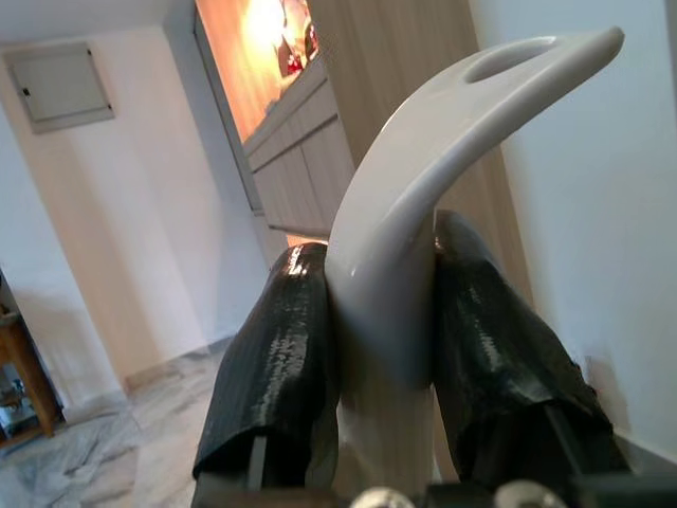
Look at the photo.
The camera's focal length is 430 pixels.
* **pixel (344,102) behind pixel (390,261) (depth) (millimeters):** 927
* **pixel (349,54) behind pixel (353,385) (depth) (millimeters):** 898
* **distance from camera to pixel (398,366) (millimeters):** 75
* **camera-to-pixel (624,220) distance (millimeters):** 902
* **pixel (325,40) depth estimate (millimeters):** 955
